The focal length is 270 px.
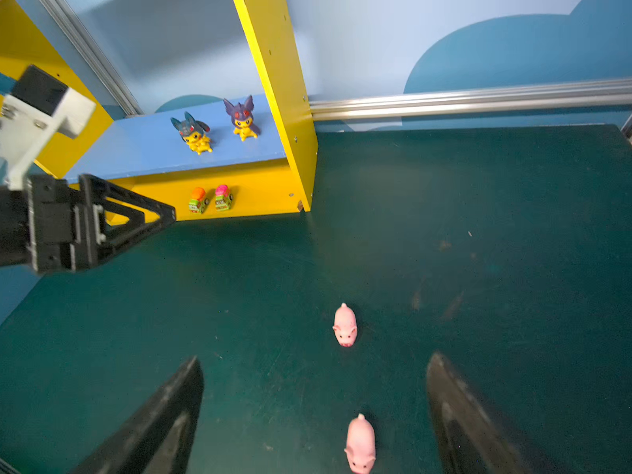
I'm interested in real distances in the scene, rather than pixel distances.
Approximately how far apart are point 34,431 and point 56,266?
0.402m

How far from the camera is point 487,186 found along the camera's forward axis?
0.488 metres

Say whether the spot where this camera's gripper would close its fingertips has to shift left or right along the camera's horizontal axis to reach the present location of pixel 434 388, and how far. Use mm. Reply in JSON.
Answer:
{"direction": "right", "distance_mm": 43}

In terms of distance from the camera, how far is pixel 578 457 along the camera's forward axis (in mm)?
289

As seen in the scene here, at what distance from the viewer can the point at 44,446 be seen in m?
0.386

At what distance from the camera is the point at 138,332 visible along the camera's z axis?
17.95 inches

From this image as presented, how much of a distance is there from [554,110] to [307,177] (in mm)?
497

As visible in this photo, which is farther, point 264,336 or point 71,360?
point 71,360

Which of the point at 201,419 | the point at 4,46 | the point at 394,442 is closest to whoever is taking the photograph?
the point at 394,442

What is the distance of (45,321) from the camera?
1.663 ft

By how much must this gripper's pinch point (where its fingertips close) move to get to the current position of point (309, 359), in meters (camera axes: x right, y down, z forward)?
(-0.008, 0.114, 0.286)

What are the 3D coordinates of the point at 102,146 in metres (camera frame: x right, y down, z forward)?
(-0.478, -0.189, 0.565)

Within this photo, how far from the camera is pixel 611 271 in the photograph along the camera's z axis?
37.4 cm

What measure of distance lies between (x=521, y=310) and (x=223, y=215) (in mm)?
536

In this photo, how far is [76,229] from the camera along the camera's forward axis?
194 millimetres

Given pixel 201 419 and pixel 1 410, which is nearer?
pixel 201 419

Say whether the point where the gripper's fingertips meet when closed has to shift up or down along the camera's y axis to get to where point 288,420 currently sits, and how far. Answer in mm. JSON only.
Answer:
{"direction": "down", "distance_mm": 171}

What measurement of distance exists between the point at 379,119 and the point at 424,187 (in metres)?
0.208

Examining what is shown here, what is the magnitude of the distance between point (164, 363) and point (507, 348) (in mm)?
484

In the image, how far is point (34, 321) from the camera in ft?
1.681

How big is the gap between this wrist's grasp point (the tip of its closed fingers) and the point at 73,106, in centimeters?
26.6

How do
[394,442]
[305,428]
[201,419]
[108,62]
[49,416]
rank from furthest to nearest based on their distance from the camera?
1. [108,62]
2. [49,416]
3. [201,419]
4. [305,428]
5. [394,442]

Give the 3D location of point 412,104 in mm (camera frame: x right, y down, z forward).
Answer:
(199, -257, 545)

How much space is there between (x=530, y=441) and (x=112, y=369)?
54.8 centimetres

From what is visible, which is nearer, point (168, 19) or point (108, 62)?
point (168, 19)

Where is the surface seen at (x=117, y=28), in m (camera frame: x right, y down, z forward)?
(-0.486, -0.474, 0.602)

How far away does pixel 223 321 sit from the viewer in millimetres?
439
